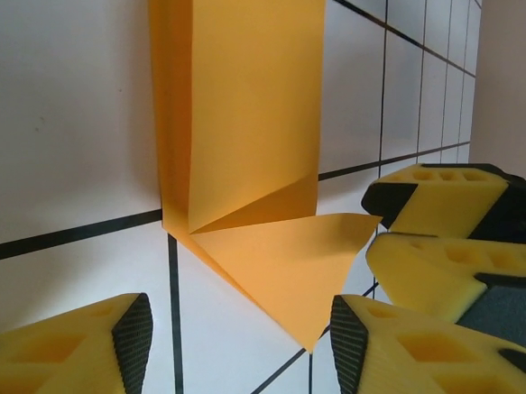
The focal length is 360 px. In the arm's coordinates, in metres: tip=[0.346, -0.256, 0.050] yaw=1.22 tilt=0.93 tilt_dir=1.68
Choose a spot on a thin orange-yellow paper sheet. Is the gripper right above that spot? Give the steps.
Thin orange-yellow paper sheet: pixel (238, 27)
Spot straight below the gripper: (147, 274)
Offset right in the image ≈ 0.035 m
Offset up in the image ≈ 0.086 m
Image right, in the arm's axes = (cos(yaw), sin(yaw)) = (cos(1.22), sin(1.22)) = (0.344, 0.939)
Image up, in the arm's axes = (-sin(yaw), cos(yaw)) = (-0.939, 0.344)
Move = offset right × image right + offset up × image up = 0.035 × (0.344, 0.939) + 0.086 × (-0.939, 0.344) = (-0.069, 0.062) m
New position = tip + move = (0.346, -0.256) + (-0.069, 0.062) = (0.277, -0.194) m
Distance to move = √((-0.069)² + 0.062²) = 0.093 m
Lined up (within 0.02 m)? 0.093 ≥ 0.02, so no
